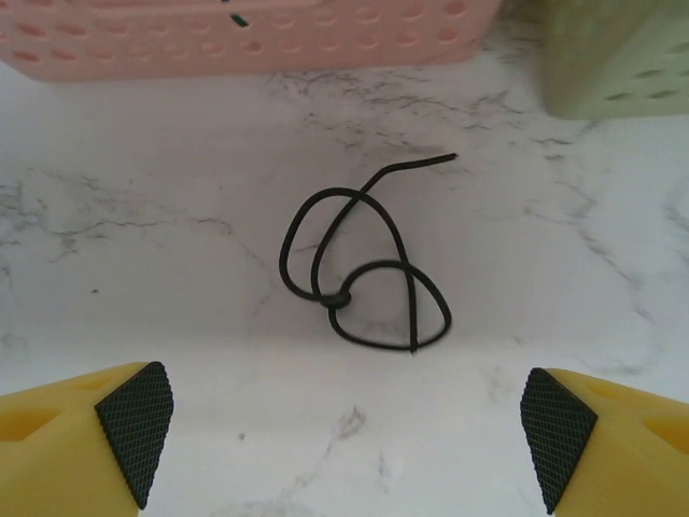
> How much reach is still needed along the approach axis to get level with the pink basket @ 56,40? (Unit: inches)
4 inches
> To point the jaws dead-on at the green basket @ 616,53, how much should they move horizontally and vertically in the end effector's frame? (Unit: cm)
right by 8 centimetres and up by 7 centimetres
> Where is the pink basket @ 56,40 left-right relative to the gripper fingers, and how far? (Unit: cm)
left by 11 centimetres
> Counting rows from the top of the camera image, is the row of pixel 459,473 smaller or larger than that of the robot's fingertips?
larger
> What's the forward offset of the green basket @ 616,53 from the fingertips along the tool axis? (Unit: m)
0.07 metres
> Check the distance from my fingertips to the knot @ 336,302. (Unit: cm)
7 centimetres
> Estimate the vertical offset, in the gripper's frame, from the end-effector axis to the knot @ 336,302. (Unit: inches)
down by 1 inch
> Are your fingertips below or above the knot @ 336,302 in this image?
below
